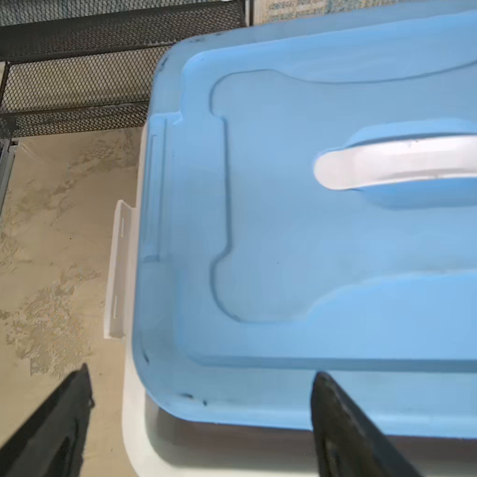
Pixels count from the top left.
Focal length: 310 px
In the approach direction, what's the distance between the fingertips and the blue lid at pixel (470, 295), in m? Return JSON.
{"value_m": 0.059}
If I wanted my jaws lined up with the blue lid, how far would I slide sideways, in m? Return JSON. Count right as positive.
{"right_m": 0.138}
